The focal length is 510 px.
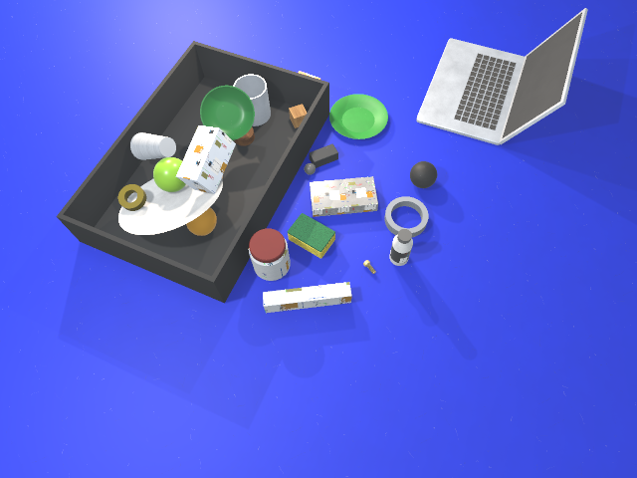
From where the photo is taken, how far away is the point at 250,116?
1.300m

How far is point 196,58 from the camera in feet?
4.604

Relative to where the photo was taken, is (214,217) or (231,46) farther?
(231,46)

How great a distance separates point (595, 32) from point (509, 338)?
3.373ft

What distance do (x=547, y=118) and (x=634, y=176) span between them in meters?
0.262

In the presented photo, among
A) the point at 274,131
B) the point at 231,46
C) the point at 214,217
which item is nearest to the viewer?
the point at 214,217

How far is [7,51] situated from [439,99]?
4.270 ft

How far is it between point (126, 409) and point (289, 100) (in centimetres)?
87.5

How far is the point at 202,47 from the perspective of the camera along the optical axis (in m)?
1.370

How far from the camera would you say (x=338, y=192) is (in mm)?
1242

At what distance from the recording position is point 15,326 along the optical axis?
113.5 cm

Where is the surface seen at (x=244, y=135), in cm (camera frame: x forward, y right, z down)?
(133.9, -19.5, -27.1)

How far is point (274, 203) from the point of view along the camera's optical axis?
1.227m

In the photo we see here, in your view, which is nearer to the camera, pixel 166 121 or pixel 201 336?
pixel 201 336

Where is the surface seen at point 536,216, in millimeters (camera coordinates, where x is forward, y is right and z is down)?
(1234, 530, -54)

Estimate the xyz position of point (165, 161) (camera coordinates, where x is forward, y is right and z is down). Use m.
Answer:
(1.191, -0.358, -0.181)

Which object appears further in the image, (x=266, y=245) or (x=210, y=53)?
(x=210, y=53)

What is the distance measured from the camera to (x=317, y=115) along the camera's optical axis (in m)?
1.296

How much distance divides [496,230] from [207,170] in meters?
0.691

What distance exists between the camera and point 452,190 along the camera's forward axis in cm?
127.5

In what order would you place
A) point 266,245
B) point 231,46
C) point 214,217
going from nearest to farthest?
point 266,245 → point 214,217 → point 231,46

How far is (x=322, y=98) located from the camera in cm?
129.3

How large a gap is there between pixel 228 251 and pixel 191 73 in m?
0.608
